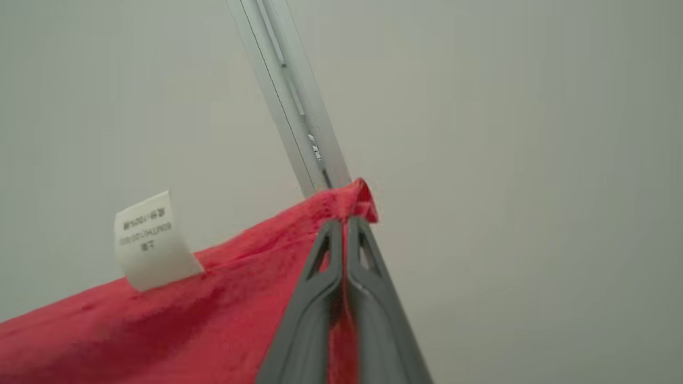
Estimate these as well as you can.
Quick check: how far is the point at x=261, y=139 from the point at x=657, y=181?
A. 0.493 m
B. 0.270 m
-> A
Quick check: how far is the point at x=472, y=322 from the point at x=441, y=192?
A. 0.120 m
B. 0.296 m
C. 0.188 m
-> C
what's the real distance the point at x=629, y=145 to the point at x=593, y=293
A. 0.060 m
B. 0.193 m
C. 0.108 m
-> B
Depth of the point at x=299, y=106 from the viewer?
A. 0.900 m
B. 0.432 m
-> B
Say which is more distant from the camera: the point at x=629, y=145 or the point at x=472, y=322.
A. the point at x=472, y=322
B. the point at x=629, y=145
-> A
Depth to the point at x=441, y=192, please.
A. 0.287 m
B. 0.423 m
-> B
What is the depth value of the point at x=593, y=293?
A. 0.692 m
B. 0.425 m
-> B
